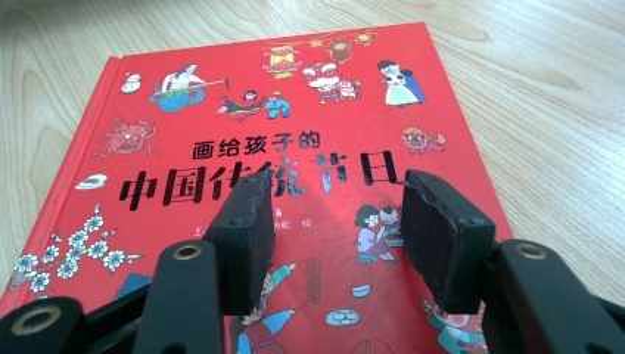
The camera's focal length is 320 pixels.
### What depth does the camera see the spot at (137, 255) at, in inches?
4.4 in, roughly.

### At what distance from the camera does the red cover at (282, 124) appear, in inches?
5.5 in or so.

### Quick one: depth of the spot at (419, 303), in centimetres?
Somewhere near 9.7 cm.

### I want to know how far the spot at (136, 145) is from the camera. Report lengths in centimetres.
About 14.1 cm from the camera.

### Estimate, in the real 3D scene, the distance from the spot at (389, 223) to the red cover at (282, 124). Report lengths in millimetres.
Straight line: 63 mm.

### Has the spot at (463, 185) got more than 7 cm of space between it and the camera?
Yep.

